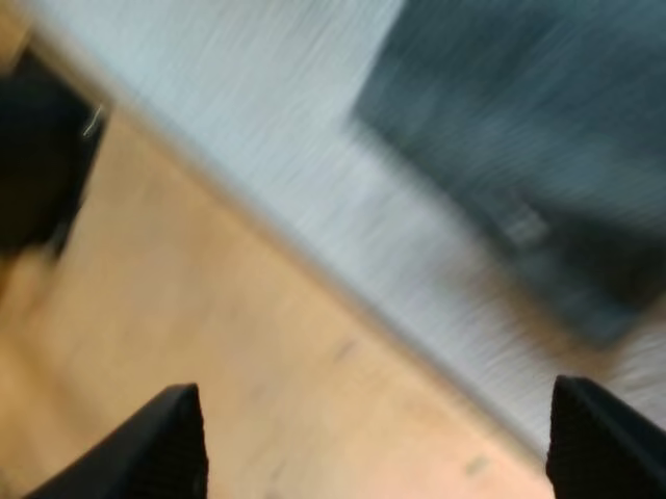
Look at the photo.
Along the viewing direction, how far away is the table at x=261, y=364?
30.3 centimeters
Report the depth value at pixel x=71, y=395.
38.5 centimeters
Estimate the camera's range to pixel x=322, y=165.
26.9 centimeters
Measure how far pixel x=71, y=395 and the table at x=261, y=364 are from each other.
15.3 centimeters
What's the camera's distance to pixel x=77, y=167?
34.2 centimeters
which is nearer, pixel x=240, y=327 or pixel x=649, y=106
pixel x=649, y=106
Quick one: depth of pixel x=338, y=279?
27.4 centimeters
